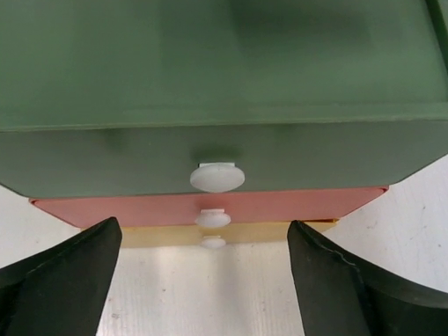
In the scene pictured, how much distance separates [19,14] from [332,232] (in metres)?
0.284

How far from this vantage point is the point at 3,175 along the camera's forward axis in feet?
0.449

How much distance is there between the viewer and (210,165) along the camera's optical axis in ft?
0.441

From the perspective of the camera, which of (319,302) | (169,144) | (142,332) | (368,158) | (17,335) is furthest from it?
(142,332)

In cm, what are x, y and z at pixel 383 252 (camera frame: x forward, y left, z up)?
(31.3, -14.6, -7.7)

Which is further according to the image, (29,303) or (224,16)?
(224,16)

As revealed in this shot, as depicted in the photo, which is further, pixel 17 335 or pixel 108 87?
pixel 108 87

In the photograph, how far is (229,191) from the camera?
6.98 inches

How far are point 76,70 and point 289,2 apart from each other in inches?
3.10

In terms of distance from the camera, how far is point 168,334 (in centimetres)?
27.8

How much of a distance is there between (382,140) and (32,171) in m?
0.134

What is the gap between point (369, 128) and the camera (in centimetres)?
11.6

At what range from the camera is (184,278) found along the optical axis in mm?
296

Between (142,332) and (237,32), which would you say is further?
(142,332)

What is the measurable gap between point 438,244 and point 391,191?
64 mm

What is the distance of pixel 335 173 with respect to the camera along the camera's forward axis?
158 mm

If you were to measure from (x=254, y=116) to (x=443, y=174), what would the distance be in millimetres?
315

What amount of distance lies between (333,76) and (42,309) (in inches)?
4.30

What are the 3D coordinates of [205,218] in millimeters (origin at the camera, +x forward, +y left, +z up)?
(204, 11, -30)

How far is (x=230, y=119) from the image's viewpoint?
0.109 metres

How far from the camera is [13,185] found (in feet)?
0.488

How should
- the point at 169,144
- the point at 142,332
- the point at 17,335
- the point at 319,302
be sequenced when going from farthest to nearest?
1. the point at 142,332
2. the point at 169,144
3. the point at 319,302
4. the point at 17,335

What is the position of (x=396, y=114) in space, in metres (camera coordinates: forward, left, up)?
(0.111, -0.055, 0.017)
